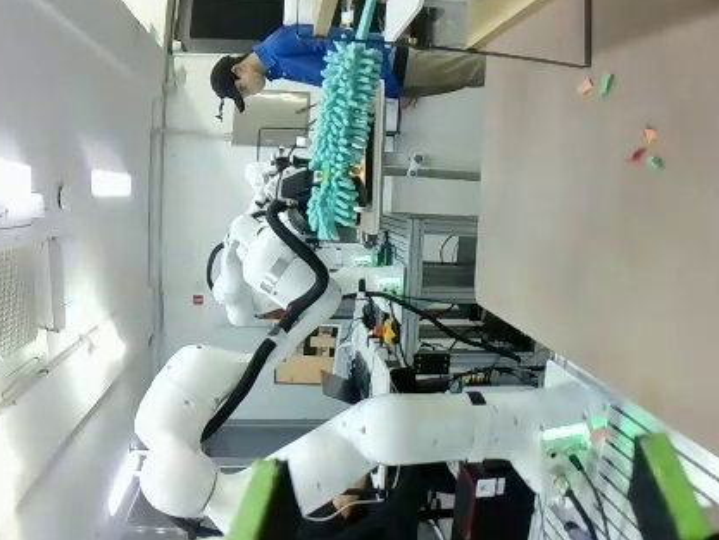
Query: Looking at this photo, what's the depth of point (x=171, y=52)? Measure in feet.
Result: about 17.5 ft
Query: Estimate how far from the lens point (x=173, y=283) is. Measure in feet.
Result: about 18.8 ft
Query: depth from camera for point (x=171, y=452)
Measure in feet.
Result: about 2.9 ft
Query: Is the gap between the camera and point (x=566, y=451) smaller than 5 ft?
Result: yes
Query: What depth would a depth sensor at the camera report for point (x=378, y=270)? Measure in feet.
Result: about 9.1 ft
Query: Along the viewing direction, how far away is point (x=78, y=494)? Measure in feet.
Result: about 12.7 ft
